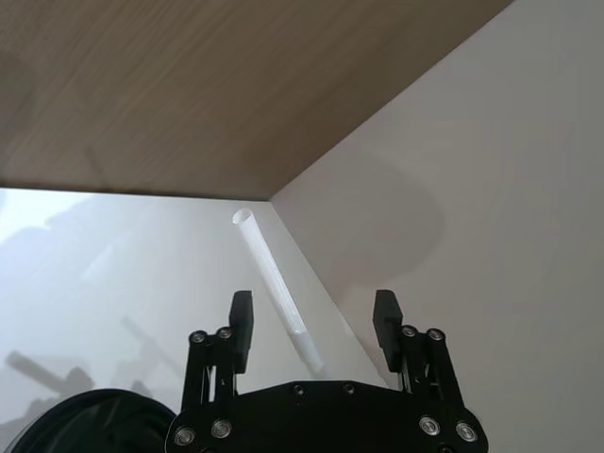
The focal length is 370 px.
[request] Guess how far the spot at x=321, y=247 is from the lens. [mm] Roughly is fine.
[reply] 711 mm
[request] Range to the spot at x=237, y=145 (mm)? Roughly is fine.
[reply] 496 mm
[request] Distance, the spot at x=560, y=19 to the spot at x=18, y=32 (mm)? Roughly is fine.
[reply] 623 mm
